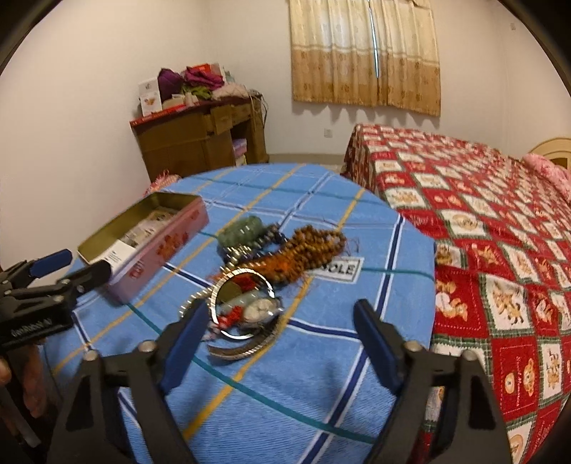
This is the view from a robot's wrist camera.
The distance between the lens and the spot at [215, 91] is 129.7 centimetres.
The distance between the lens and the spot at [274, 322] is 17.9 centimetres.
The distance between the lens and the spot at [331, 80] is 156.5 centimetres.
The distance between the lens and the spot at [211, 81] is 125.6 centimetres.
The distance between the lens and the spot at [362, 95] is 158.3 centimetres.
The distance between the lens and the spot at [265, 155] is 220.9 centimetres.
